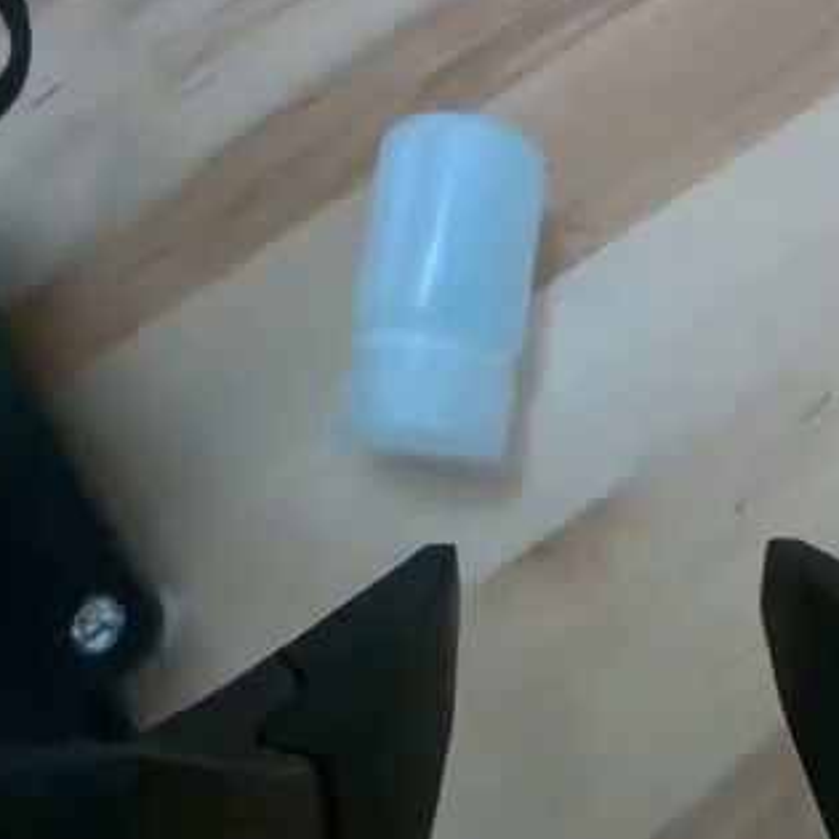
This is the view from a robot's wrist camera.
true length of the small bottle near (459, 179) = 2.7 inches.
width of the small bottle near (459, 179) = 1.3 inches.
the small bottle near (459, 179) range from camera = 6.6 inches.
